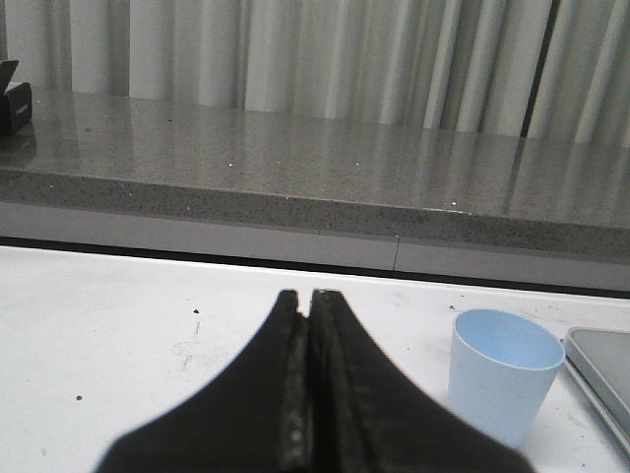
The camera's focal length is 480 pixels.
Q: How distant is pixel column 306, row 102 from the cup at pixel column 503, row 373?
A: roughly 93.2 centimetres
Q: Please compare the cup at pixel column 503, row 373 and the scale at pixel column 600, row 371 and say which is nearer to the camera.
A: the cup
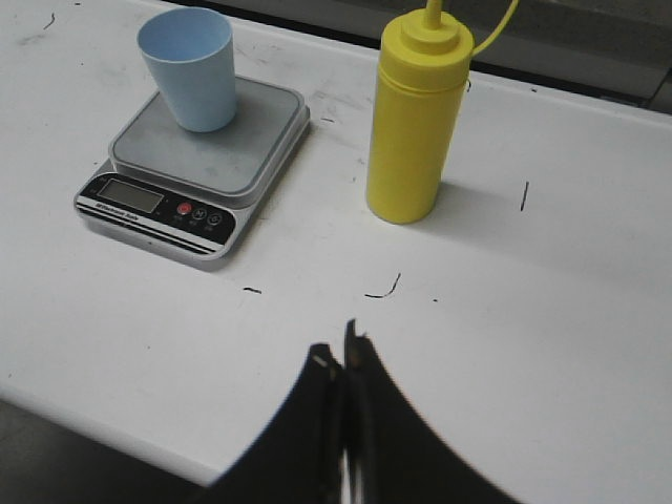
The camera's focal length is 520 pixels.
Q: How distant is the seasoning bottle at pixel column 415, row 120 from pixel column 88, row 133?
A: roughly 34.4 centimetres
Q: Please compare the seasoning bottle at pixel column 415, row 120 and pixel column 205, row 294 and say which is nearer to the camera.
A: the seasoning bottle at pixel column 415, row 120
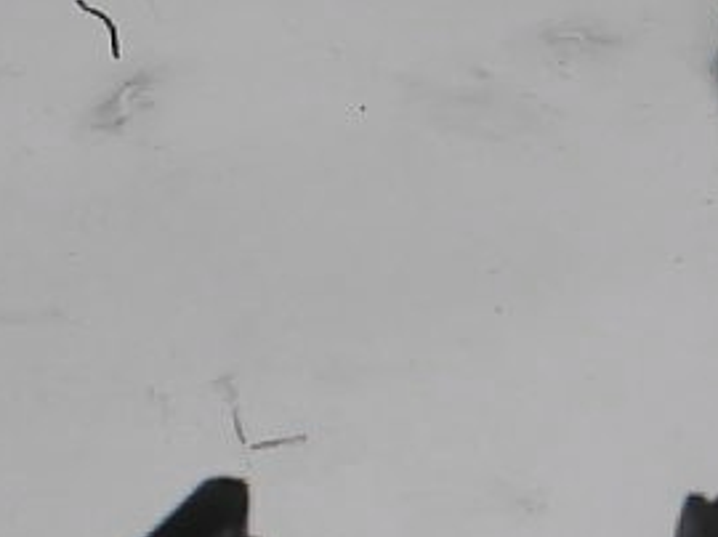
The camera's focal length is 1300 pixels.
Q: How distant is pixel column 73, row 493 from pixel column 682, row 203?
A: roughly 22.4 centimetres
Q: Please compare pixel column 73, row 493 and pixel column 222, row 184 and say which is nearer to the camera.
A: pixel column 73, row 493
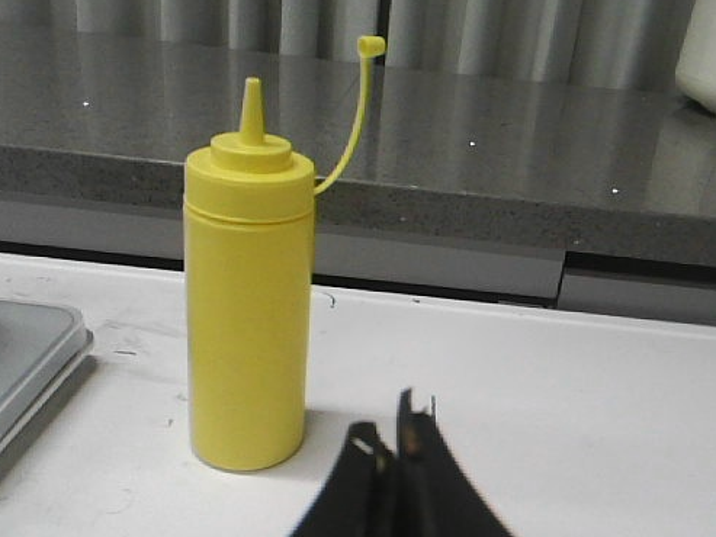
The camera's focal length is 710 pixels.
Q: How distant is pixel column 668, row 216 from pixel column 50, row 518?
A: roughly 46.2 centimetres
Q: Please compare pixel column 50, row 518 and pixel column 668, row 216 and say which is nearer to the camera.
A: pixel column 50, row 518
